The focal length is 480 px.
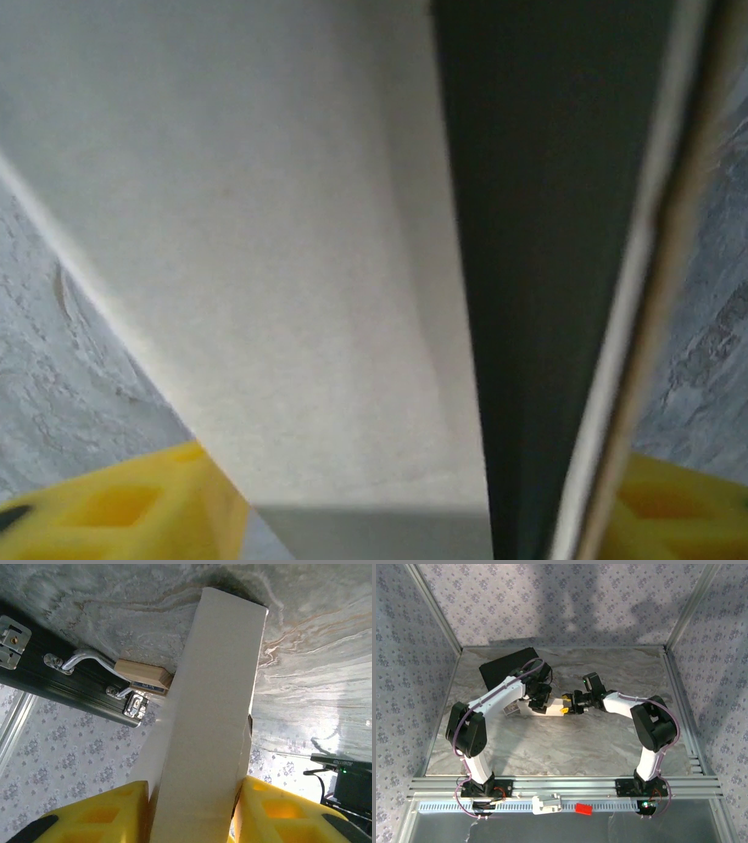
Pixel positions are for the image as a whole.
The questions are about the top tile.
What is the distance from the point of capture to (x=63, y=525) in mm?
61

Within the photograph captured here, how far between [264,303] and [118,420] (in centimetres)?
20.7

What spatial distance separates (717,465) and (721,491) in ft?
1.52

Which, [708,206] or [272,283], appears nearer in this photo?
[272,283]

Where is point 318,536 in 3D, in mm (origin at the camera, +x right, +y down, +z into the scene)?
(-9, 41, 77)

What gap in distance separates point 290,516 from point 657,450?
1.296 feet

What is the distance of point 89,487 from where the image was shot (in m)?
0.07

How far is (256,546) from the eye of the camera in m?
0.32

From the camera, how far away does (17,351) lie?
7.26 inches

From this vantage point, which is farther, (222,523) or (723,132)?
(723,132)

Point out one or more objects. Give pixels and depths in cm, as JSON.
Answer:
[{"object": "paper box", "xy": [287, 252], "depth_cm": 4.8}]

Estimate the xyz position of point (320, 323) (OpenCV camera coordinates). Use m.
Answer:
(-0.006, 0.005, 0.053)

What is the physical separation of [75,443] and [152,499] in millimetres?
190

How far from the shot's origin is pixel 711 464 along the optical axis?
1.370 ft

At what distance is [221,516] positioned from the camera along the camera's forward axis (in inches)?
3.08

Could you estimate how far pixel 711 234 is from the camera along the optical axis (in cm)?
23.7

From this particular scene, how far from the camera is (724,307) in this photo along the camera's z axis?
0.28 metres

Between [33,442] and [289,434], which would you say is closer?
[289,434]
